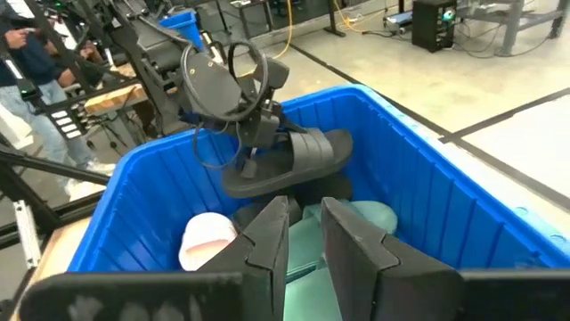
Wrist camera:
- What's the difference between how far point [523, 57] is and how far the black slide located at [284, 164] is from the camera? Answer in m.
= 2.21
- Checking: how far is point [411, 109] from my camera right now? Answer in m.
= 2.39
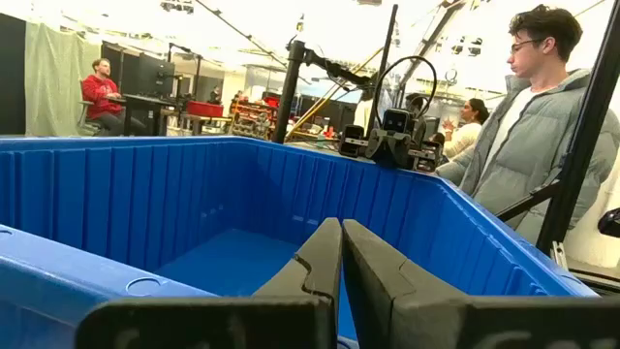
- What's the difference between how far point [324, 246] is and how far point [275, 310] is from the camera? Answer in m.
= 0.05
- Checking: how far is point [261, 168] from my camera right now? Answer in m.
= 0.43
